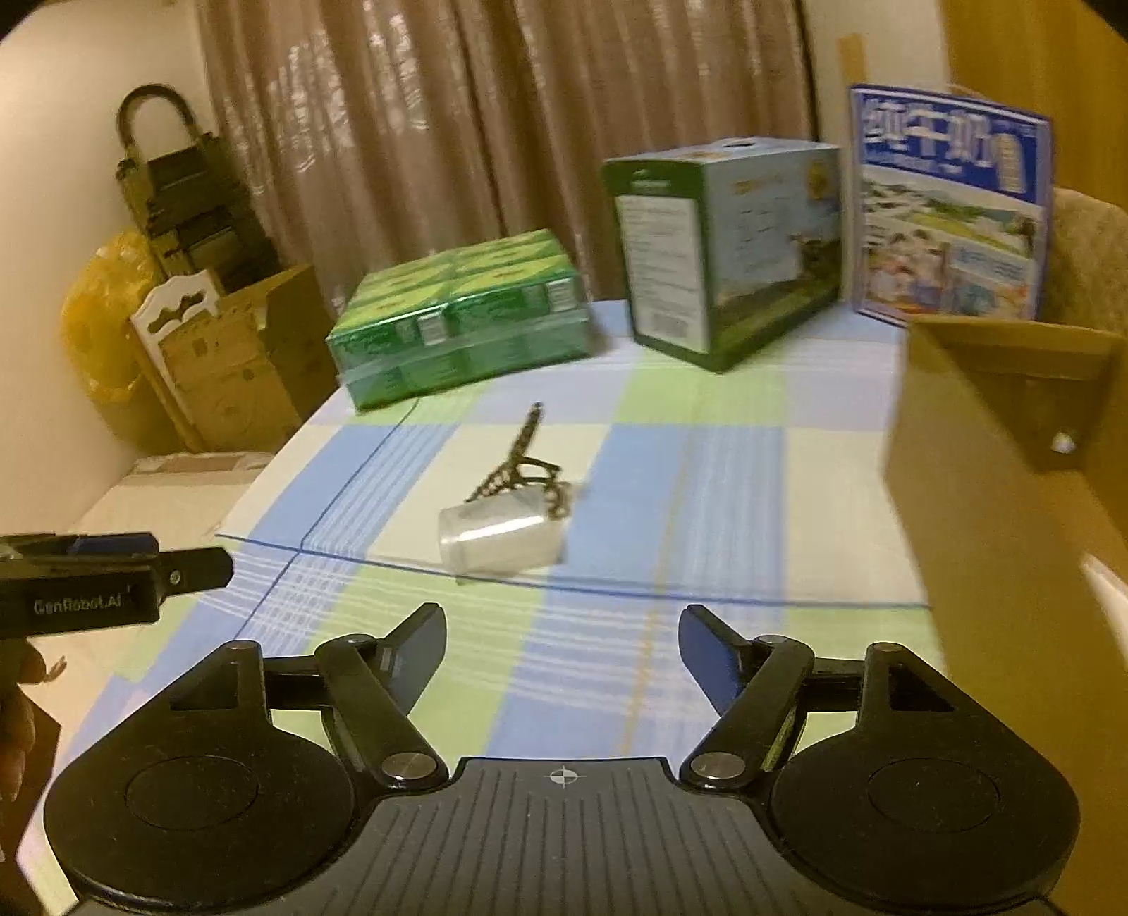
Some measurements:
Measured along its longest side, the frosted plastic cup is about 0.08 m.
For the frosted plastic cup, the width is 0.05 m.
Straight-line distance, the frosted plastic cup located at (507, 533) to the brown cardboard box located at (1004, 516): 0.28 m.
